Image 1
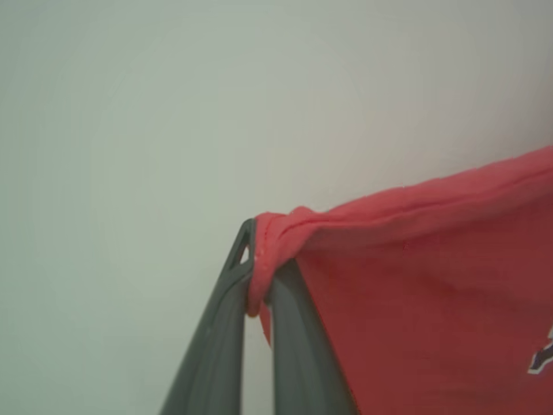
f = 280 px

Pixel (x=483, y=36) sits 26.3 centimetres from the camera.
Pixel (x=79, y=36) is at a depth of 20.6 centimetres.
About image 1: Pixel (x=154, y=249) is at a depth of 20.1 centimetres.
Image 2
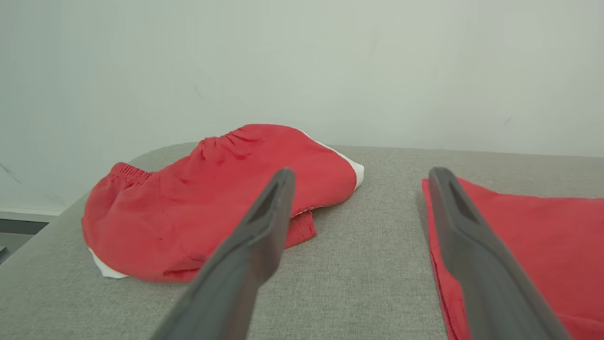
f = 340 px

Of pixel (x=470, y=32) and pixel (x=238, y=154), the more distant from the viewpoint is pixel (x=470, y=32).
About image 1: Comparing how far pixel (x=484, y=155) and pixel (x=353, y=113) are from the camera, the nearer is pixel (x=353, y=113).
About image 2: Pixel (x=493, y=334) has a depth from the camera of 5.7 centimetres.
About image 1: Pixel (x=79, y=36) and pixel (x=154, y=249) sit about 17.7 centimetres from each other.
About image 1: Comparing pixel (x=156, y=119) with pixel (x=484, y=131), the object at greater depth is pixel (x=484, y=131).
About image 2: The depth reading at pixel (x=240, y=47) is 61.0 centimetres.
